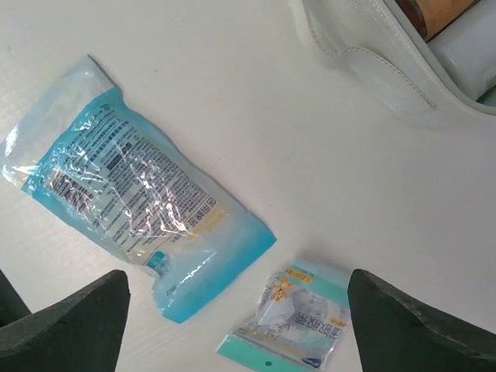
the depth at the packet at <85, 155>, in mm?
258

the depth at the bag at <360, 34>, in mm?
208

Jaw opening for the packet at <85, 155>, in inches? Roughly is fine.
3

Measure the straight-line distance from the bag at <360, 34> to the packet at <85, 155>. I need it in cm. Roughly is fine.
17

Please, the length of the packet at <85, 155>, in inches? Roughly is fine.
7

